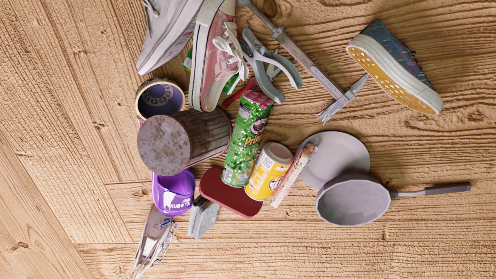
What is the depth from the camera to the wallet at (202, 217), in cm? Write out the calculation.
Edges: (208, 200), (194, 238)
True size across the line of sight ≈ 11.4 cm
Apparent size = √((208 − 194)² + (238 − 200)²) = 40 px
Focal length ≈ 360 px
Distance = focal length × true size ÷ apparent size = 360 × 11.4 ÷ 40 = 102.6 cm
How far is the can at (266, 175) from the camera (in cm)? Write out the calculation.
Edges: (282, 144), (254, 200)
True size across the line of sight ≈ 15.3 cm
Apparent size = √((282 − 254)² + (200 − 144)²) = 63 px
Distance = focal length × true size ÷ apparent size = 360 × 15.3 ÷ 63 = 87.4 cm
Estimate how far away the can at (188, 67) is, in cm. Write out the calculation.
Edges: (185, 55), (235, 86)
True size across the line of sight ≈ 12.5 cm
Apparent size = √((235 − 185)² + (86 − 55)²) = 59 px
Distance = focal length × true size ÷ apparent size = 360 × 12.5 ÷ 59 = 76.3 cm
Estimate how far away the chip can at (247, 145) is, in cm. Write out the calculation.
Edges: (258, 91), (234, 187)
True size across the line of sight ≈ 22.4 cm
Apparent size = √((258 − 234)² + (187 − 91)²) = 99 px
Distance = focal length × true size ÷ apparent size = 360 × 22.4 ÷ 99 = 81.5 cm
